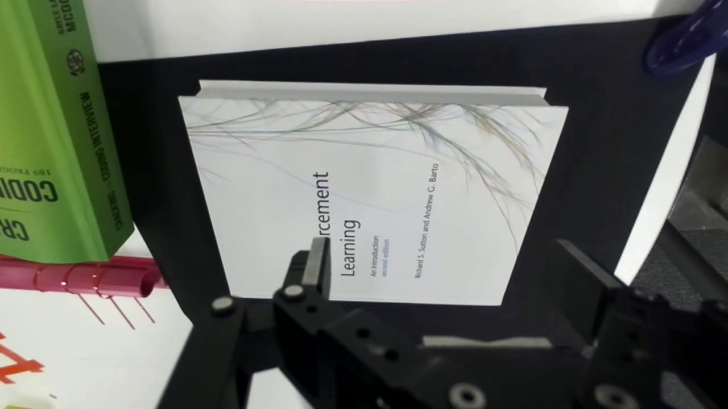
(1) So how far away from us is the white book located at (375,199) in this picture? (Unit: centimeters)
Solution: about 27.8 centimeters
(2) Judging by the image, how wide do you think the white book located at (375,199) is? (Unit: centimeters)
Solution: about 23.6 centimeters
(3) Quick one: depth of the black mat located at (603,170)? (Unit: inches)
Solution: about 11.8 inches
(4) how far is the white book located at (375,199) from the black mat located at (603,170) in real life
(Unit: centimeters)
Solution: about 17.9 centimeters
